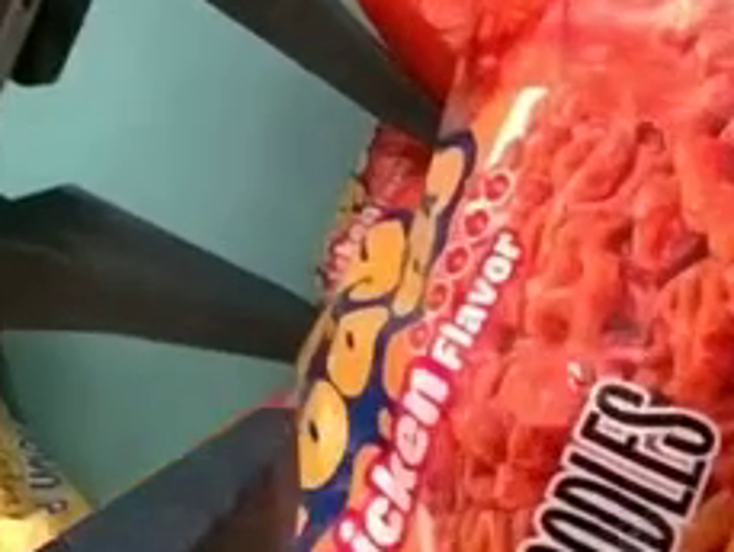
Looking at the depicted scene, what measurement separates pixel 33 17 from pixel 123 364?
0.126m

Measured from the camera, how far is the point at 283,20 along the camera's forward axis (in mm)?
171

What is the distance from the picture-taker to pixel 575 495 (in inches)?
4.82

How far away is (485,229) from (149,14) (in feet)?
0.664

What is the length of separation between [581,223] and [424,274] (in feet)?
0.089

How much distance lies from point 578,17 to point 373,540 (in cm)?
7.7

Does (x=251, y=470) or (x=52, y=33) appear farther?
(x=52, y=33)

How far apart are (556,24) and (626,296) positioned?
0.141 feet

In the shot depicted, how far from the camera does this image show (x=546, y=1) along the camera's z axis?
0.146 m

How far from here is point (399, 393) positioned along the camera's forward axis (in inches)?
5.68

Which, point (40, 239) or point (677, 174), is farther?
point (40, 239)

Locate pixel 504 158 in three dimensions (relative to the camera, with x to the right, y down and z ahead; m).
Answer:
(0.019, -0.016, 0.143)

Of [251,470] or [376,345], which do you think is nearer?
[251,470]

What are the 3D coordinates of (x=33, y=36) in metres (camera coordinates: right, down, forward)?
(-0.054, -0.039, 0.177)

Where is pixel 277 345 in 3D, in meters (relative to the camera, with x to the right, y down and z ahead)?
(-0.016, 0.013, 0.195)

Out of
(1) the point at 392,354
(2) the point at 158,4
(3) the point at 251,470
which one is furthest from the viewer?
(2) the point at 158,4

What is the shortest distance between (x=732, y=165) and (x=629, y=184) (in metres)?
0.013

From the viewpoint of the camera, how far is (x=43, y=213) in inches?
7.24

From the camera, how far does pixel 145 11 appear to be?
31.6 centimetres

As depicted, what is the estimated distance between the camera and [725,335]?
0.381ft

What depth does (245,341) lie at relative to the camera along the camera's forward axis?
0.634 feet

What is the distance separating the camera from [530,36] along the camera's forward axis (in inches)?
5.79

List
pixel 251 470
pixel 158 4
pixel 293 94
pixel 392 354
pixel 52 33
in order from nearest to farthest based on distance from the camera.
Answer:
pixel 251 470 → pixel 392 354 → pixel 52 33 → pixel 293 94 → pixel 158 4
